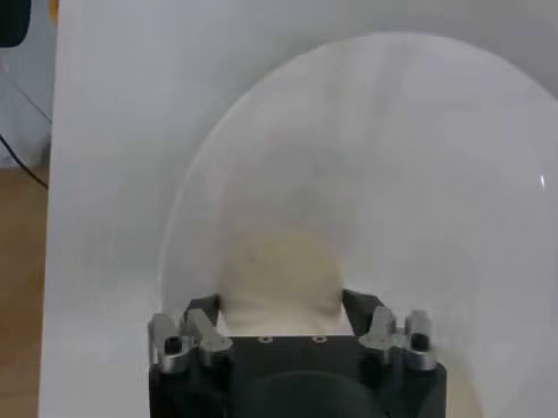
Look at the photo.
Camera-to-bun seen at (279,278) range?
0.241 m

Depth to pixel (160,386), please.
0.136 m

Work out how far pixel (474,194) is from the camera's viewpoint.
0.268 m

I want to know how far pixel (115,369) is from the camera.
0.234 m

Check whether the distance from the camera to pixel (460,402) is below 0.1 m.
nope

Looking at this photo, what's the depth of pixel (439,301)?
0.269 m

